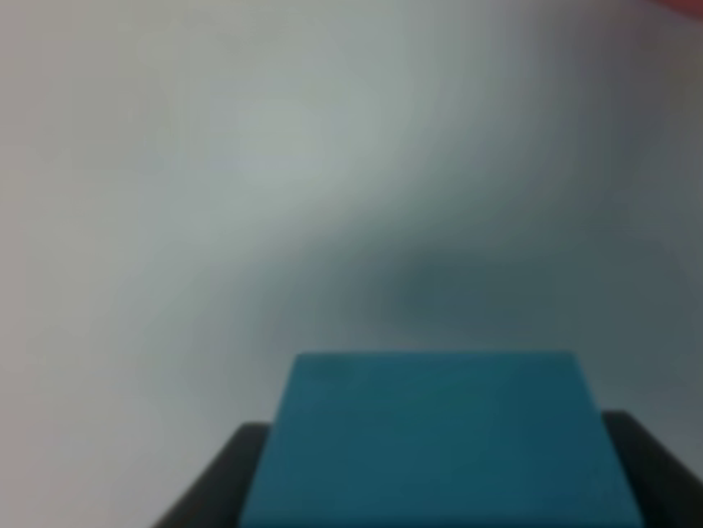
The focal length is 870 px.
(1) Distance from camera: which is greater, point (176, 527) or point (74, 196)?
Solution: point (74, 196)
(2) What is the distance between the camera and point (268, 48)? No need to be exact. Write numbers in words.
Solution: twenty-one centimetres
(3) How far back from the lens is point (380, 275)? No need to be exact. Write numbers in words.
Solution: twenty-one centimetres
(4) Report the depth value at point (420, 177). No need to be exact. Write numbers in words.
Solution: twenty centimetres
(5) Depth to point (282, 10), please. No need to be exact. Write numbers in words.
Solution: twenty centimetres
